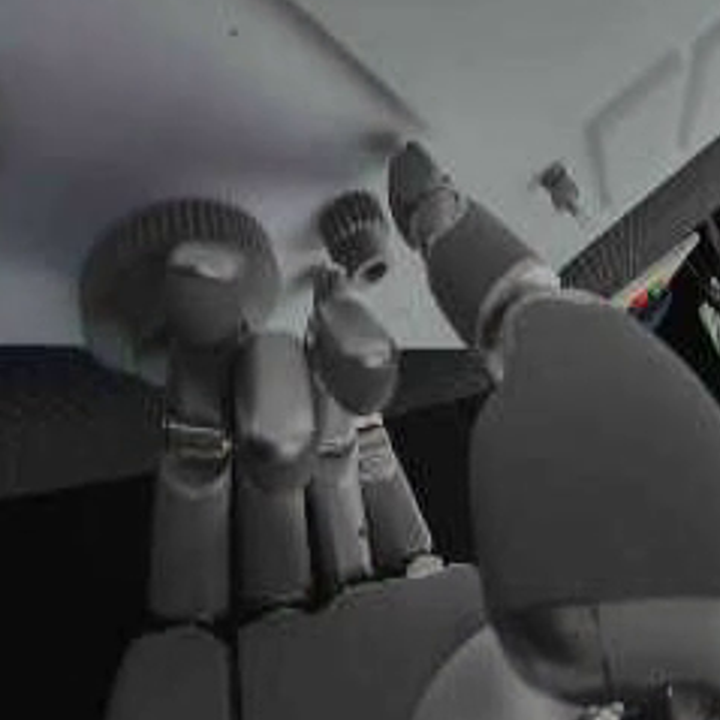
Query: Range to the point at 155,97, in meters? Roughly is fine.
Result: approximately 0.07m
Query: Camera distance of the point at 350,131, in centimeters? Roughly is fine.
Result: approximately 10cm
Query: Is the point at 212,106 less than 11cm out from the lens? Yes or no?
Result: yes
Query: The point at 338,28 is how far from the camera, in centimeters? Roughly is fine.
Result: approximately 7cm
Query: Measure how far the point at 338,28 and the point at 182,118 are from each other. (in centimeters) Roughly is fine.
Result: approximately 4cm
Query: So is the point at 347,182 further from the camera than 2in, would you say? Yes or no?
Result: yes
